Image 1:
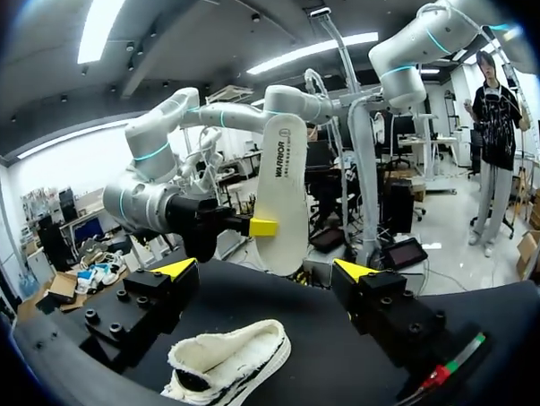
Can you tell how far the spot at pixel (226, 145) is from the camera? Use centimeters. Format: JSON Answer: {"value_cm": 595.6}
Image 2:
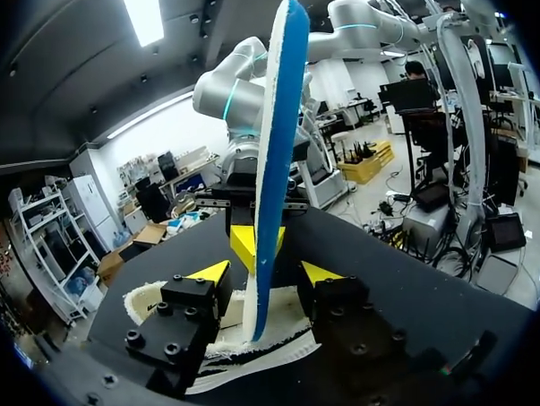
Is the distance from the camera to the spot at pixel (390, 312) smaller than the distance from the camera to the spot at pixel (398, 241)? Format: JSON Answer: {"value": true}
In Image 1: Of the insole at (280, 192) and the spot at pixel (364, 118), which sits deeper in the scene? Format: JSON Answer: {"value": "spot at pixel (364, 118)"}
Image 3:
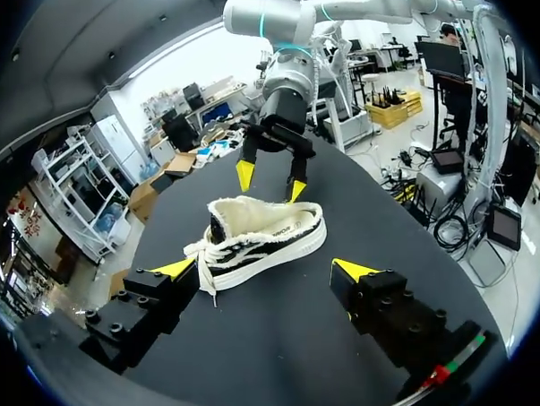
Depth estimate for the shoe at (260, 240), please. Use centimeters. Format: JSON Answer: {"value_cm": 23.9}
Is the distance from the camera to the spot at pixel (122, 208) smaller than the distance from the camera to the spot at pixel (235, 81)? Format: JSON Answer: {"value": true}
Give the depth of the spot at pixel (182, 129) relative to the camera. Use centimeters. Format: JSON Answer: {"value_cm": 320.8}
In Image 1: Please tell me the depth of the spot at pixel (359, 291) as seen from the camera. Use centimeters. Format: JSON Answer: {"value_cm": 7.3}
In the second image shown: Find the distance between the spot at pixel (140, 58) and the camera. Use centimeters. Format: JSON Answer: {"value_cm": 209.9}
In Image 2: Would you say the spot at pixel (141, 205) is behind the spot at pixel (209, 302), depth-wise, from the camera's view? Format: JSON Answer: {"value": true}
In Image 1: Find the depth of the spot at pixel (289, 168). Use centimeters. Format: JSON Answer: {"value_cm": 26.9}
